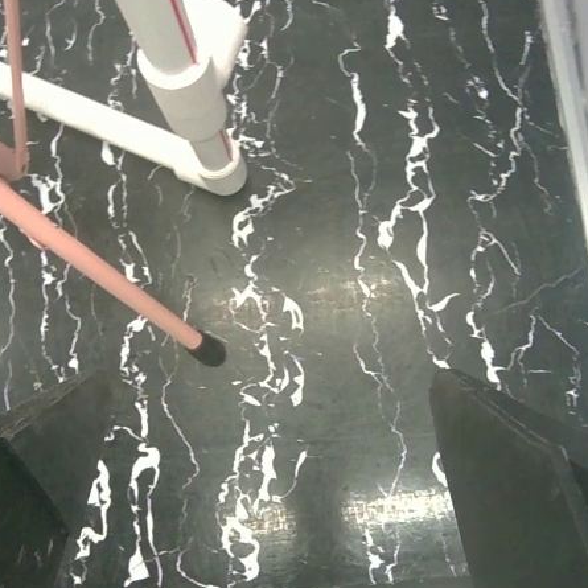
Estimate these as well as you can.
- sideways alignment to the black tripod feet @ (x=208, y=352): Left 5 centimetres
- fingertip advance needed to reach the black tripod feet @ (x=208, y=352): 16 centimetres
